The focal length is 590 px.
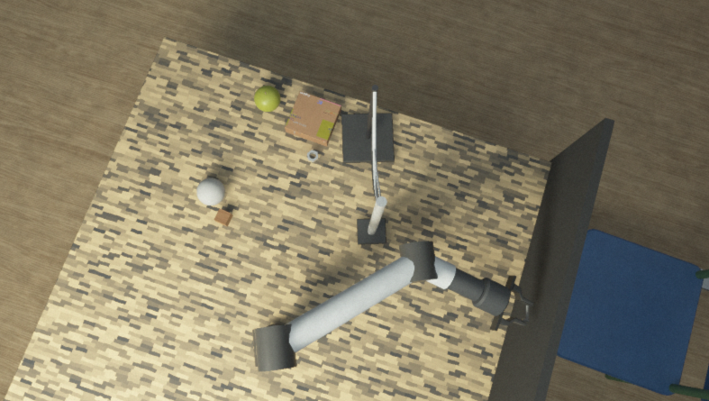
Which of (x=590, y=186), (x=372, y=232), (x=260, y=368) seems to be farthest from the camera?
(x=372, y=232)

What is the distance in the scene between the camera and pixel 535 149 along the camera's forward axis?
2.486 m

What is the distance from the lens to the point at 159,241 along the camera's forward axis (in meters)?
1.420

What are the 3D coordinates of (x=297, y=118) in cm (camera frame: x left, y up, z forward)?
(14.1, 20.3, 145.6)

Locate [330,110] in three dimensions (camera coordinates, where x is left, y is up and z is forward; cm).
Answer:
(6.1, 22.5, 146.2)

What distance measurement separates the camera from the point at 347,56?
8.373 feet

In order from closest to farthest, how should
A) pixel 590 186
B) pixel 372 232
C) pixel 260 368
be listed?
1. pixel 260 368
2. pixel 590 186
3. pixel 372 232

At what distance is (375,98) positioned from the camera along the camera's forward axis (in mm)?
1178

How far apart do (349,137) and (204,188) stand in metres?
0.372

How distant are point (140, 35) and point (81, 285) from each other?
1.499 metres

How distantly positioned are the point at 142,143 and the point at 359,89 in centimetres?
123.5

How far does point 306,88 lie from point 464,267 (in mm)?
601

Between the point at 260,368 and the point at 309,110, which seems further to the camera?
the point at 309,110

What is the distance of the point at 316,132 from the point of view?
1449mm

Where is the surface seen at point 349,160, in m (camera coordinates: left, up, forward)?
(0.011, 0.098, 1.457)

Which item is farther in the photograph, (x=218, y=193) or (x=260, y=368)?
(x=218, y=193)

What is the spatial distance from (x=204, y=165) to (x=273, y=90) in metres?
0.253

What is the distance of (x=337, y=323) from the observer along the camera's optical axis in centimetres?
107.7

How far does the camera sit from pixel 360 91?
2520mm

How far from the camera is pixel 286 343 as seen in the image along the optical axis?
103.3cm

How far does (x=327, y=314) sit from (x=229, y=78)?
28.92 inches

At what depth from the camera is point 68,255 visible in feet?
4.620
